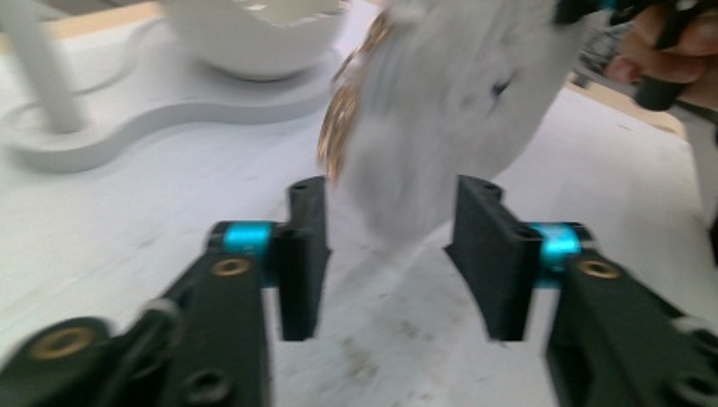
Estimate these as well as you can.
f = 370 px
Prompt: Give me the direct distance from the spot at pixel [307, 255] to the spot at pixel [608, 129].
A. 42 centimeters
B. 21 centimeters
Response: A. 42 centimeters

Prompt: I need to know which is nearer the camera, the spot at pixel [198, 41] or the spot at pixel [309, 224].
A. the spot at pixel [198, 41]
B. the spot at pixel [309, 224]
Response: B. the spot at pixel [309, 224]

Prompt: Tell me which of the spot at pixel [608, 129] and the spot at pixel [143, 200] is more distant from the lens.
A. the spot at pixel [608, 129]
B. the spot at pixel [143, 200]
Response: A. the spot at pixel [608, 129]

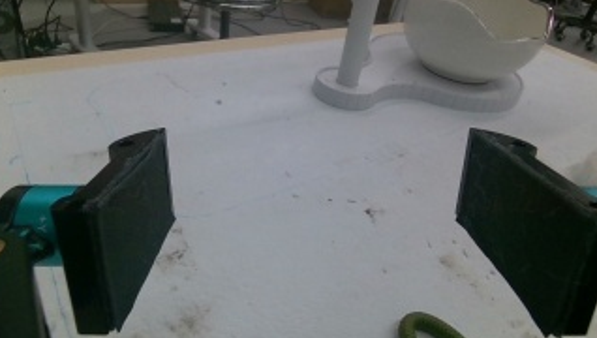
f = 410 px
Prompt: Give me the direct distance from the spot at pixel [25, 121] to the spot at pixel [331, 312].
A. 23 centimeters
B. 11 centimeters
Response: A. 23 centimeters

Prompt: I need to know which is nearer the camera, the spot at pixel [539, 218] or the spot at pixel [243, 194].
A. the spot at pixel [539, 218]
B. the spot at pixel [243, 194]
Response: A. the spot at pixel [539, 218]

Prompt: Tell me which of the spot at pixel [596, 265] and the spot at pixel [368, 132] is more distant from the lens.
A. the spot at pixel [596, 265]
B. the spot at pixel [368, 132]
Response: B. the spot at pixel [368, 132]

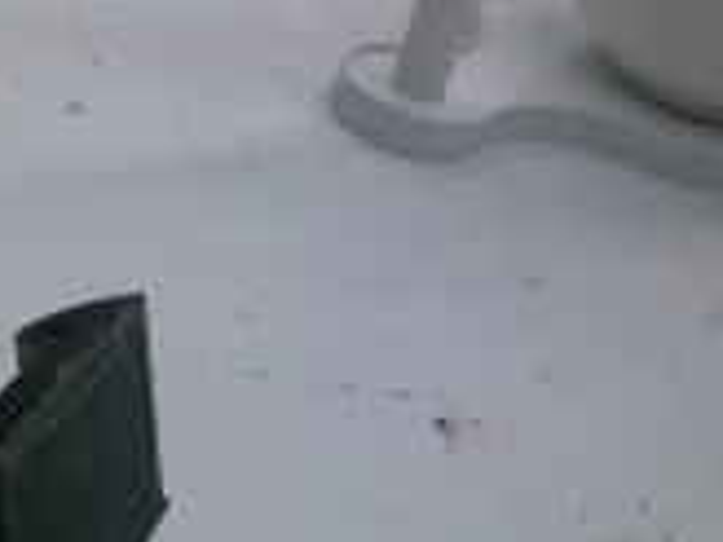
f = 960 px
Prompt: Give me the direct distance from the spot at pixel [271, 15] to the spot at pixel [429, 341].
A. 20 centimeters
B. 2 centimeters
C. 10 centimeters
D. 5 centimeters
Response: A. 20 centimeters

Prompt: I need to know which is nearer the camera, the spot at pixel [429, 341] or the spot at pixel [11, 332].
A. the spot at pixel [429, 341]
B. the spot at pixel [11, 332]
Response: B. the spot at pixel [11, 332]

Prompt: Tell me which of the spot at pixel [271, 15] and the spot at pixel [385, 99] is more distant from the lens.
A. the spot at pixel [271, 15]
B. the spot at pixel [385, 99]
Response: A. the spot at pixel [271, 15]

